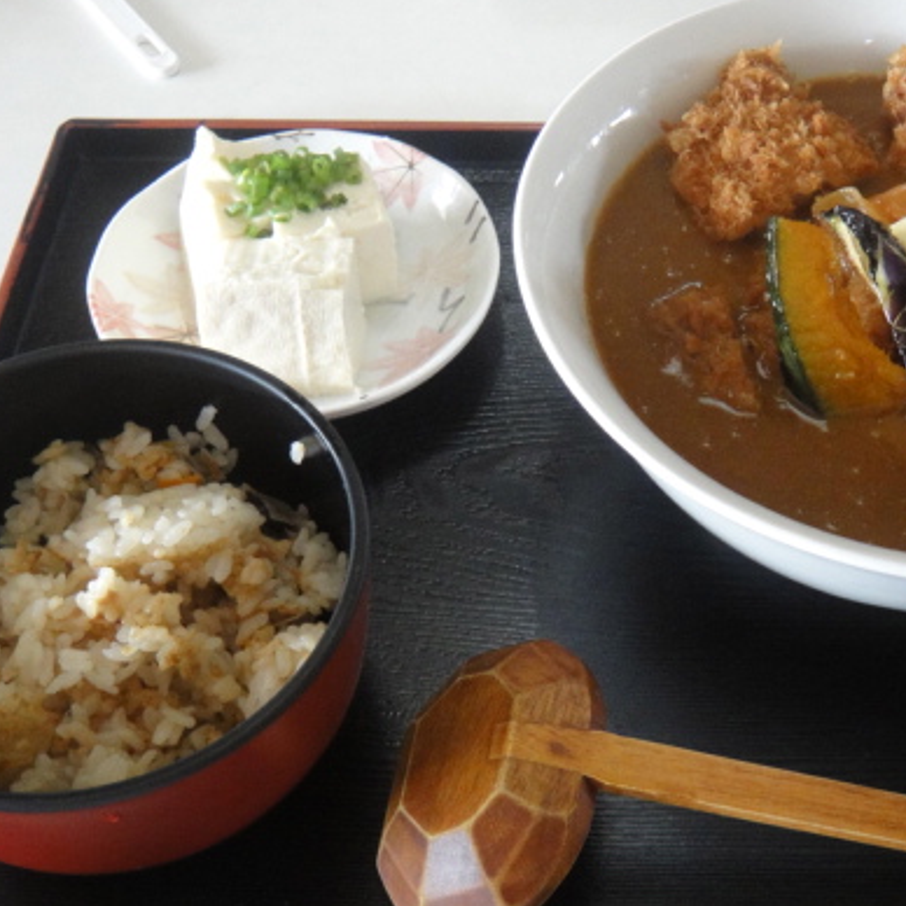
Looking at the wooden spoon @ (554, 760) and the breaded katsu piece @ (760, 148), what sits nearer the lens is the wooden spoon.
Looking at the small floral plate @ (393, 328) and the rice bowl @ (110, 619), what sits nearer the lens is the rice bowl.
Along the camera's viewing axis, the surface at (664, 405) is 17.4 inches out.
The distance separating the surface at (715, 159) and the breaded katsu piece @ (760, 148) is roughly 0.5 inches.
